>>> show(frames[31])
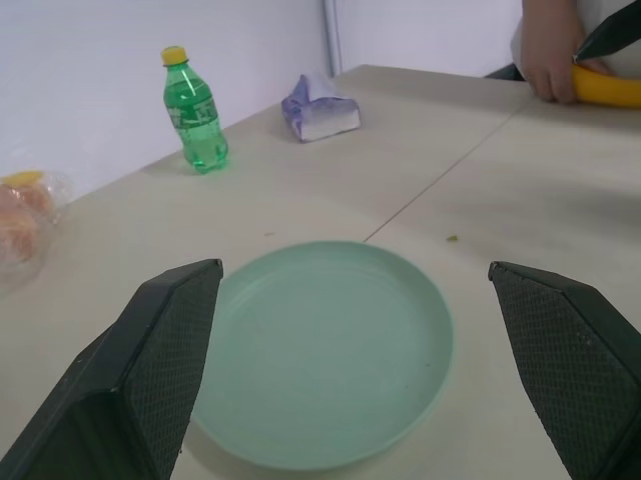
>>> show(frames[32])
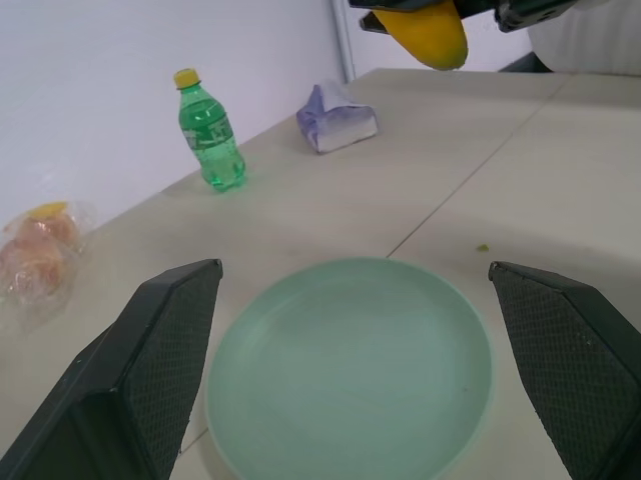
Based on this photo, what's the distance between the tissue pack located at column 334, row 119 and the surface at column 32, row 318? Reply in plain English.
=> Somewhere around 17.2 in.
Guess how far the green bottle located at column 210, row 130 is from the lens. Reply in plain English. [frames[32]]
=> Maybe 20.1 in.
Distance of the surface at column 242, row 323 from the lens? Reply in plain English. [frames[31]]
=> Around 12.5 in.
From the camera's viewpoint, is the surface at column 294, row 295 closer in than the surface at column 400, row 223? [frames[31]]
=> Yep.
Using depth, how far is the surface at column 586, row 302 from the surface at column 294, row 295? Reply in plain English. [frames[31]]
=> They're about 10.8 in apart.
